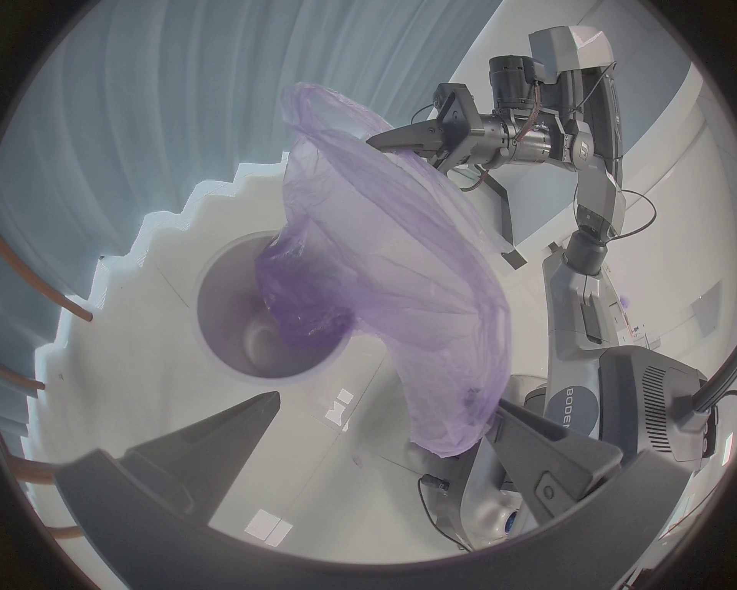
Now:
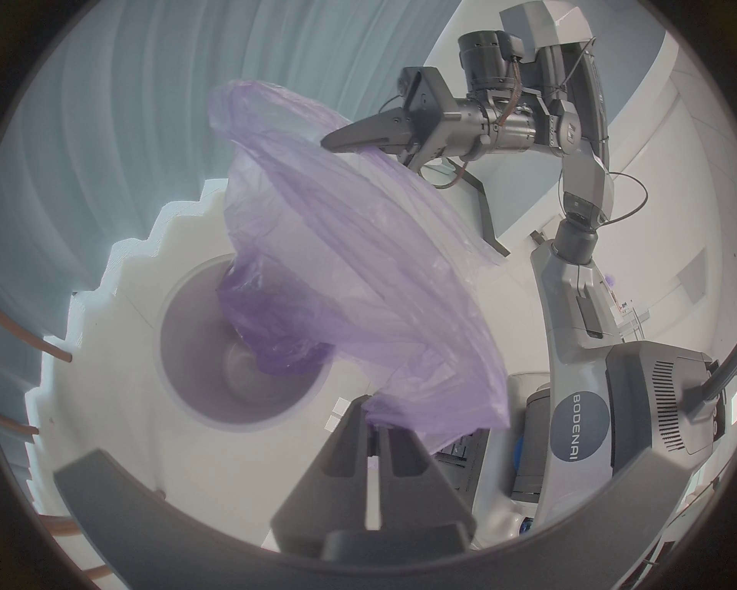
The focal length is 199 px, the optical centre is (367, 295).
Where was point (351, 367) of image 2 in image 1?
[365, 351]
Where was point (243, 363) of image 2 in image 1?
[264, 335]
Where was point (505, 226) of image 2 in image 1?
[524, 235]
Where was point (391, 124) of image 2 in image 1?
[426, 133]
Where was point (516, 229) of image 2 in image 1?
[535, 239]
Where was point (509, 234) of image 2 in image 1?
[528, 243]
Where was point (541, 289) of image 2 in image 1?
[548, 293]
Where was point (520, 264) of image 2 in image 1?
[536, 276]
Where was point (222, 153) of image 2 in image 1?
[257, 140]
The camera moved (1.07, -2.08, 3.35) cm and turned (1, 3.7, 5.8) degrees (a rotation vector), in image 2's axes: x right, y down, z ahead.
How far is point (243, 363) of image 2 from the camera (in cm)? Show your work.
Same point in image 1: (264, 335)
Lens distortion: too large to triangulate
Estimated depth ≈ 36.8 cm
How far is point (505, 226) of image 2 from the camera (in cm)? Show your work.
Same point in image 1: (524, 235)
Lens distortion: too large to triangulate
Estimated depth ≈ 95.6 cm
